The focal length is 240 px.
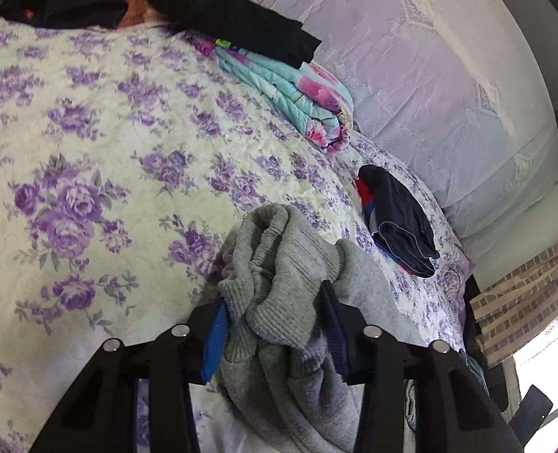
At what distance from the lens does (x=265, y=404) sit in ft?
0.328

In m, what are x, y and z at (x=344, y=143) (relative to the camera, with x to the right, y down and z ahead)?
(0.139, -0.176, 0.469)

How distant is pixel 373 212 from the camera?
49.1cm

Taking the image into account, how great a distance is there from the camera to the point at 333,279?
0.136 m

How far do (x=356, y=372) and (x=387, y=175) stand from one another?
54.0 cm

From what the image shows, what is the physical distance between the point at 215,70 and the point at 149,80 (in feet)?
0.649

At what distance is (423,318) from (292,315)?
0.515 meters

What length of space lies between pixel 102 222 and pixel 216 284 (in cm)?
8.1

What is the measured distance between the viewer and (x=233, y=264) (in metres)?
0.121

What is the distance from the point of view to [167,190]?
0.160 metres

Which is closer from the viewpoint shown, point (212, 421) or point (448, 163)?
point (212, 421)

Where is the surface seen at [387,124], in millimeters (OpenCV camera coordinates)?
(418, -390, 782)

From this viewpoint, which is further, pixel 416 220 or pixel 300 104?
pixel 416 220

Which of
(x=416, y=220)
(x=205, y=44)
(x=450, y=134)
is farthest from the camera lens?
(x=450, y=134)

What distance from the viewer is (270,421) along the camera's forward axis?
97 mm

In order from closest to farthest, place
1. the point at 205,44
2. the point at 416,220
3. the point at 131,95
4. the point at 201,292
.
the point at 201,292 → the point at 131,95 → the point at 205,44 → the point at 416,220

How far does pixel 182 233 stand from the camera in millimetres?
149

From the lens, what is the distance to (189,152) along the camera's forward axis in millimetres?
203

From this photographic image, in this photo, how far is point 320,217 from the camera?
0.305 meters

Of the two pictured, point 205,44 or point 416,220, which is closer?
point 205,44

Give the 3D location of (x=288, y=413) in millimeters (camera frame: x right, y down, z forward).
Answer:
(5, 95, 93)

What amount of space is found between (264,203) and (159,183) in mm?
114

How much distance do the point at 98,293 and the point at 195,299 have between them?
0.057 metres
